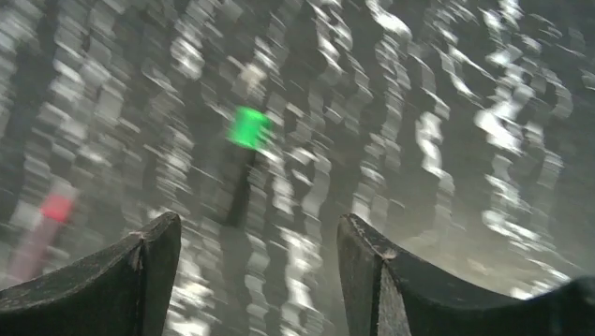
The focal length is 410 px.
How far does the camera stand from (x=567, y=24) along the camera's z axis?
34.2cm

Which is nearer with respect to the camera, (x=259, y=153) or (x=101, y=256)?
(x=101, y=256)

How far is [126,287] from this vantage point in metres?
0.094

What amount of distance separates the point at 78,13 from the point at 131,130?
21.9 cm

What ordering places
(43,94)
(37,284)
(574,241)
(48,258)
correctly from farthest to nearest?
(43,94) → (48,258) → (574,241) → (37,284)

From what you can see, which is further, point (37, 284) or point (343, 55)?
point (343, 55)

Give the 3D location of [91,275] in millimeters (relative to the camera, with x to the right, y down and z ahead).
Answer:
(-44, 23, 84)

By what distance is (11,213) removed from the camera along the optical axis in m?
0.446

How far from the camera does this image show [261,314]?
1.089 ft

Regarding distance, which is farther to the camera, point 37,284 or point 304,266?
point 304,266

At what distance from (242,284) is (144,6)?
36.4 centimetres

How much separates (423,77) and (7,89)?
52.0 centimetres

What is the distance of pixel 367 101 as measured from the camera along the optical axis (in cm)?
36.9

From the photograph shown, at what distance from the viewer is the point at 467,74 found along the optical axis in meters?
0.351

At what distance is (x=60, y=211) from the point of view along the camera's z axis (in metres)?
0.426

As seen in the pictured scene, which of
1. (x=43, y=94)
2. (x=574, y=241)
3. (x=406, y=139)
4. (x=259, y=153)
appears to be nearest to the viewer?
(x=574, y=241)

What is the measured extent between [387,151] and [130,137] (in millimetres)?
271

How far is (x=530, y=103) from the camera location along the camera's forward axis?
12.96 inches

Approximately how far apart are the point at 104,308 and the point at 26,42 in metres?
0.601

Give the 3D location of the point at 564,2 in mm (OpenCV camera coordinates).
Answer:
(223, -138, 349)

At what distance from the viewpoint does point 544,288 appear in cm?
28.5

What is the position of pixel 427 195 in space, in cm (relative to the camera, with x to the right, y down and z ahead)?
(10.3, 2.2, 32.7)

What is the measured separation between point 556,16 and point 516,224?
18.1 cm
